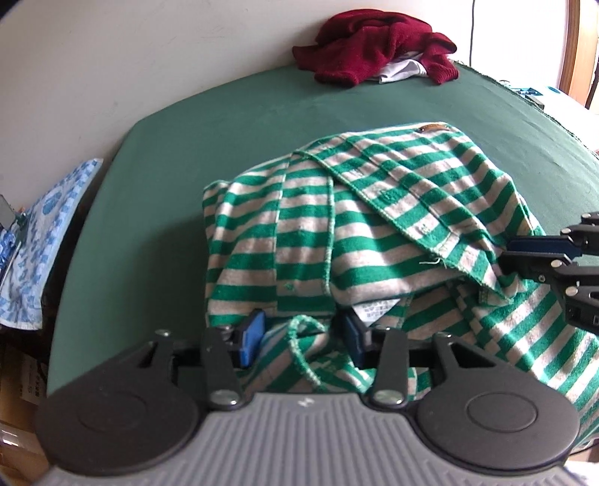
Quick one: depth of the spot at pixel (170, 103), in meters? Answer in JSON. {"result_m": 0.525}
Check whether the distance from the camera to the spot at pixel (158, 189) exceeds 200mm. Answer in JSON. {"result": true}
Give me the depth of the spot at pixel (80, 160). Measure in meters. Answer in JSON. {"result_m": 0.521}
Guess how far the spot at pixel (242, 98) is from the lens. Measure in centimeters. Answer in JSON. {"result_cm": 45.0}
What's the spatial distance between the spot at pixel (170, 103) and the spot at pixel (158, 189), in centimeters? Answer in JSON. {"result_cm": 35.2}
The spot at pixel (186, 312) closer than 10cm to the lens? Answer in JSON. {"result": false}
